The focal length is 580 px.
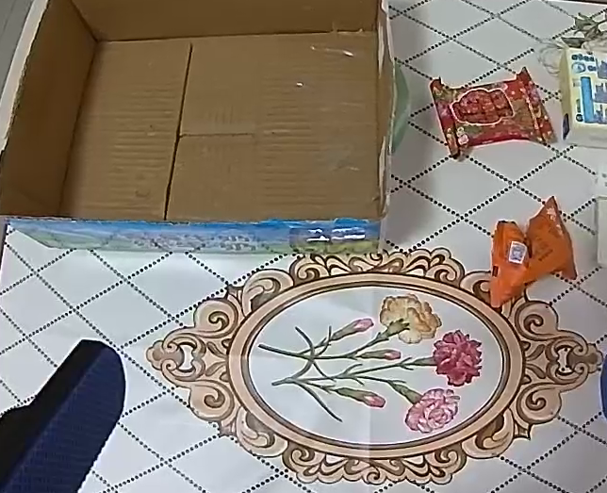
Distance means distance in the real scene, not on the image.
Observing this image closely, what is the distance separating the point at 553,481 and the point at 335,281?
27.4cm

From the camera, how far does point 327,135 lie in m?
0.56

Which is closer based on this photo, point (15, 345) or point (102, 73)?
point (15, 345)

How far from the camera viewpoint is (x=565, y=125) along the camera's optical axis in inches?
20.39

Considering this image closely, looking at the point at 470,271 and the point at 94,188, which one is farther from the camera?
the point at 94,188

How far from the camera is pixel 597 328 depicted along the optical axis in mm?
487

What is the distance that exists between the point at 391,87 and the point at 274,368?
263mm

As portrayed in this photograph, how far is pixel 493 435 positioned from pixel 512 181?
9.53 inches

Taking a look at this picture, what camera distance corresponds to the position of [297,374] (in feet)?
1.66

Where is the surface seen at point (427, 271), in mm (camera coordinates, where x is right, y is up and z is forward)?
(112, -24, 519)

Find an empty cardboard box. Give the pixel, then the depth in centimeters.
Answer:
(206, 118), 57.4 centimeters

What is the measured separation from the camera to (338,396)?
498 mm

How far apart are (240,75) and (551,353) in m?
0.41

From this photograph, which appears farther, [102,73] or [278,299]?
[102,73]

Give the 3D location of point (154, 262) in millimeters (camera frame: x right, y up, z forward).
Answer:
(-144, -17, 548)

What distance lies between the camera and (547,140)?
538mm

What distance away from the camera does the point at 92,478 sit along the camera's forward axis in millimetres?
498

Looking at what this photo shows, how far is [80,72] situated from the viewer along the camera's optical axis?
582 millimetres
